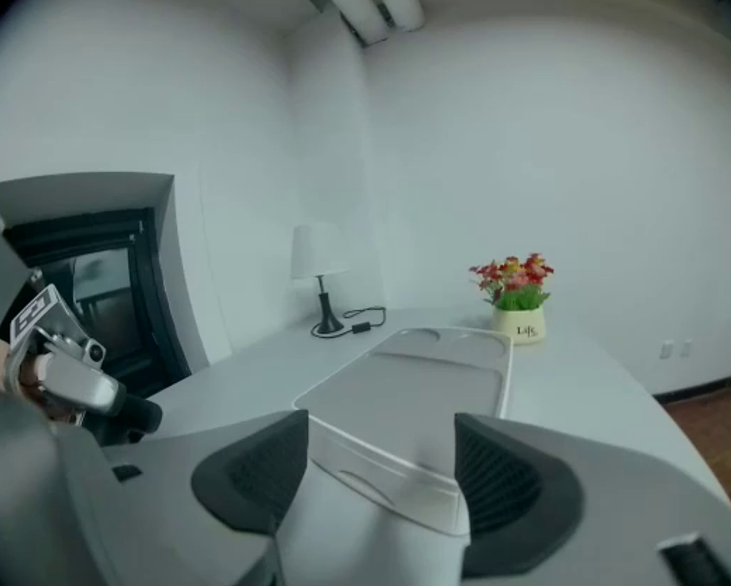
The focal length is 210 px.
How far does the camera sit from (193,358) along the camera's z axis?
0.643 m

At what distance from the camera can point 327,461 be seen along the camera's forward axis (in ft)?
0.576

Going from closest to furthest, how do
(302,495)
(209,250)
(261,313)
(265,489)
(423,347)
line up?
(265,489) < (302,495) < (423,347) < (209,250) < (261,313)

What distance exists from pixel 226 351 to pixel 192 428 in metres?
0.398

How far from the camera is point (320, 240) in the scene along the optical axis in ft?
2.119

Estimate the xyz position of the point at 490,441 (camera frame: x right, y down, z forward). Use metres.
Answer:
(0.042, 0.050, 0.055)

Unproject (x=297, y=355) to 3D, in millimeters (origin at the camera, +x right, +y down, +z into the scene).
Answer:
(-187, 170, 554)

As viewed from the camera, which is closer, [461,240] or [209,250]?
[209,250]

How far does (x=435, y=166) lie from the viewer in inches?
35.46

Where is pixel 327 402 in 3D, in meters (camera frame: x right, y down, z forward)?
(-0.041, 0.113, 0.203)

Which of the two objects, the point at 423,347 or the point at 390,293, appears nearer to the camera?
the point at 423,347

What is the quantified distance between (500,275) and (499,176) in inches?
26.46

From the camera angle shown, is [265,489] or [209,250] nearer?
[265,489]

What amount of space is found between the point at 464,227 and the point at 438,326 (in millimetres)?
549

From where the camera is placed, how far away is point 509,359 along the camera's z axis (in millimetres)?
209

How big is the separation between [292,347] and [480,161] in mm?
1088

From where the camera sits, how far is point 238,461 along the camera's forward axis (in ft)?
0.151

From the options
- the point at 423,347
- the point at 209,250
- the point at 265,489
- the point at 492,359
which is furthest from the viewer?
the point at 209,250

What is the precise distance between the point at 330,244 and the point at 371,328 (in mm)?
300

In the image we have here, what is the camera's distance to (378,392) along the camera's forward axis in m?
0.207

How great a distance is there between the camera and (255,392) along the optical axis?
386mm

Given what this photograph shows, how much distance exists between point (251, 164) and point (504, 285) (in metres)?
1.007

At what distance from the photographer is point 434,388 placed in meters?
0.194
